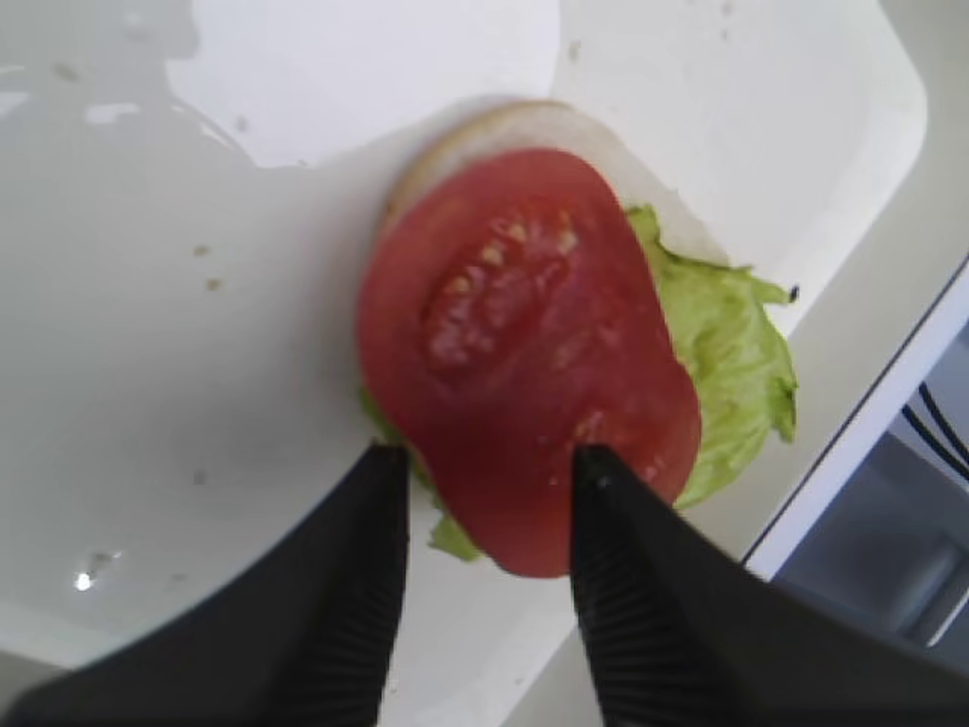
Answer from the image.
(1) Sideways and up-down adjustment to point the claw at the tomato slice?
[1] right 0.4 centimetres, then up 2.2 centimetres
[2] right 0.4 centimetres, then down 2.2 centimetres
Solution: 1
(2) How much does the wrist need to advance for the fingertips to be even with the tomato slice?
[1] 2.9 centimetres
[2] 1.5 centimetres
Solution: 2
